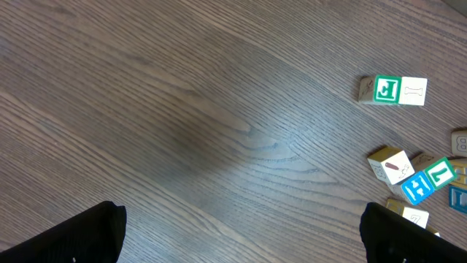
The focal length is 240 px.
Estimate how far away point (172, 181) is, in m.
0.298
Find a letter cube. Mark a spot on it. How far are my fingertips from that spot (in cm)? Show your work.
Where the fingertips would meet: at (232, 216), depth ≈ 9.5 cm
Letter cube: at (390, 161), depth ≈ 27.0 cm
Ahead = object depth − fingertip depth = 27.0 − 9.5 = 17.5 cm
Right of the fingertips ≈ 17.9 cm
Down from the fingertips ≈ 0.0 cm
Total distance = √(ahead² + right² + down²) = √(17.5² + 17.9² + 0.0²) = 25.0 cm
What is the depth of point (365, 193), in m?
0.304
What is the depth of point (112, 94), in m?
0.290
